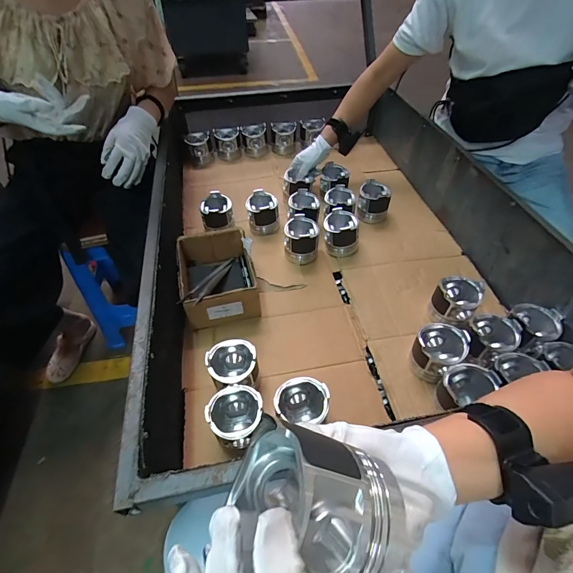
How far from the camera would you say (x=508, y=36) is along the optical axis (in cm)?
82.3

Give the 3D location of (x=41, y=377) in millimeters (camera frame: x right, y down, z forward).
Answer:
(-834, 311, 1151)

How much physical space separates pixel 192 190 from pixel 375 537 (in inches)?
41.42

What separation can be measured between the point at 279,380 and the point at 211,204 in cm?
50.6

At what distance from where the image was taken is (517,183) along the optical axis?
98.8cm

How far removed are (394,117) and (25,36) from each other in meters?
1.03

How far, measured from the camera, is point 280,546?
150 mm

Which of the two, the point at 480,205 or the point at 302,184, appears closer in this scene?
the point at 480,205

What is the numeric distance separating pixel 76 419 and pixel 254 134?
114.9 centimetres

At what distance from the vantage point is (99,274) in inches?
54.80

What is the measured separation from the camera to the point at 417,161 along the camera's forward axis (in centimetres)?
102.4

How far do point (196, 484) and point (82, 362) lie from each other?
42.66 inches

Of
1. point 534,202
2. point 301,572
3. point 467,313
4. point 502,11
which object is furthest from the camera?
point 534,202

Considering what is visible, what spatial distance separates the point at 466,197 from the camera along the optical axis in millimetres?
845

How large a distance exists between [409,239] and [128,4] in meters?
0.82

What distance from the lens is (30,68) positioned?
2.146 feet

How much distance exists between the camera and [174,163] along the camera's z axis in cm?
109.2

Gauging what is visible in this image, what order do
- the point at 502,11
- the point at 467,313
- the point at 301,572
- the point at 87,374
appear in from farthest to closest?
the point at 87,374 > the point at 502,11 > the point at 467,313 > the point at 301,572

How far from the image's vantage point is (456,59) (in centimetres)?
86.4

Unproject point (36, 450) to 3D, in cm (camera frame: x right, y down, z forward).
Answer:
(-75.4, 49.5, 102.0)

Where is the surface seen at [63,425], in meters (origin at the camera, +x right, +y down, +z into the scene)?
(-0.726, 0.453, 1.100)

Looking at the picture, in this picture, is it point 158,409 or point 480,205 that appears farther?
point 480,205

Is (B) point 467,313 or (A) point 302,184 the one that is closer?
(B) point 467,313
